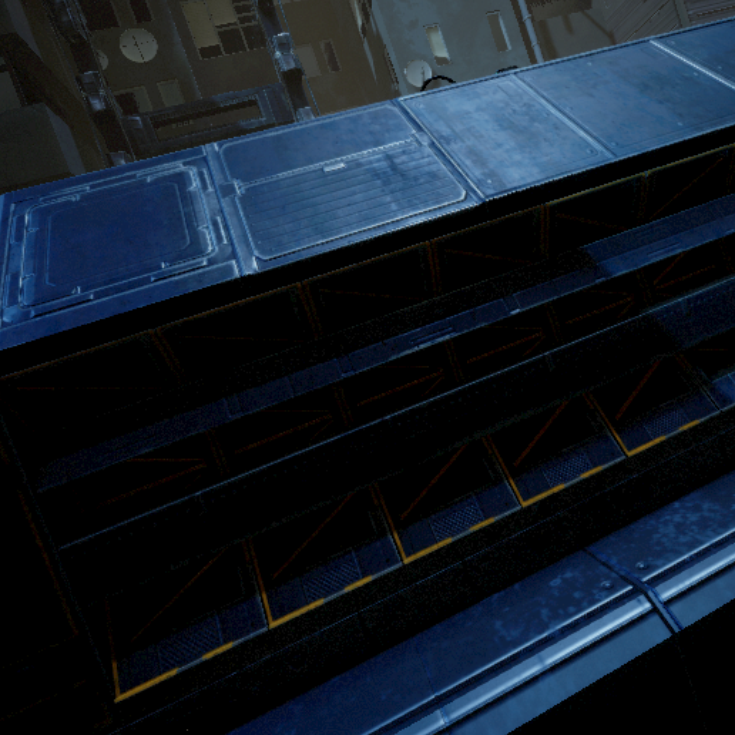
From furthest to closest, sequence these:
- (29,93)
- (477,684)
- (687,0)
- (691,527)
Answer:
(687,0) → (29,93) → (691,527) → (477,684)

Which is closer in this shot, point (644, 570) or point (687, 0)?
point (644, 570)

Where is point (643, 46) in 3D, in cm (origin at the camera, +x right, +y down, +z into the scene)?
(159, -186, 239)

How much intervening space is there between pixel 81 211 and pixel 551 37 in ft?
65.6

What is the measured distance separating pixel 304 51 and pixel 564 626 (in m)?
21.4

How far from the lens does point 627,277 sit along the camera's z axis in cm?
202

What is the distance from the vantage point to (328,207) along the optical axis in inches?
72.3

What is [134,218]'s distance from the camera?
189cm

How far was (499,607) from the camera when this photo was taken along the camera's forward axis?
66.0 inches

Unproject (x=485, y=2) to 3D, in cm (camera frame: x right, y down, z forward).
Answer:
(388, -1206, 1394)

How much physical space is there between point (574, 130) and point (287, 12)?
810 inches

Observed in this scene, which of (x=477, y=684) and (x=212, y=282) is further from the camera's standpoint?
(x=212, y=282)

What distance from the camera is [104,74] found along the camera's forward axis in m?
11.4

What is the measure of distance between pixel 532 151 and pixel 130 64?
49.1 ft

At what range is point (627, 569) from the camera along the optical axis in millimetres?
1597

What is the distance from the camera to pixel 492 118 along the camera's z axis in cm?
210

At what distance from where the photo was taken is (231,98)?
445 inches

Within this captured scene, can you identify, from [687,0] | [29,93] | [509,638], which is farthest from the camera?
[687,0]

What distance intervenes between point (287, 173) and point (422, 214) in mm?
657

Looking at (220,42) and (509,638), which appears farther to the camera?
(220,42)

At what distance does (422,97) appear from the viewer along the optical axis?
7.37 feet

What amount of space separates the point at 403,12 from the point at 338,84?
4.81m

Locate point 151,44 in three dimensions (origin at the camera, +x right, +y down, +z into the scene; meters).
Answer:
(-5.97, -9.03, 12.62)
